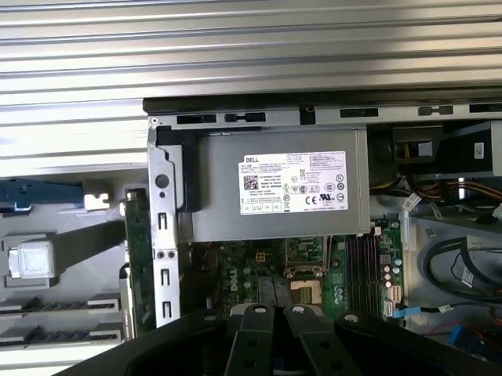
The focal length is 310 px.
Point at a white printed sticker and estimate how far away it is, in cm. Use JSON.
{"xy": [295, 182], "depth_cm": 22.3}
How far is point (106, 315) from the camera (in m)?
0.37
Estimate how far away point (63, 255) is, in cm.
24.9
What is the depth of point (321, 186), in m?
0.22
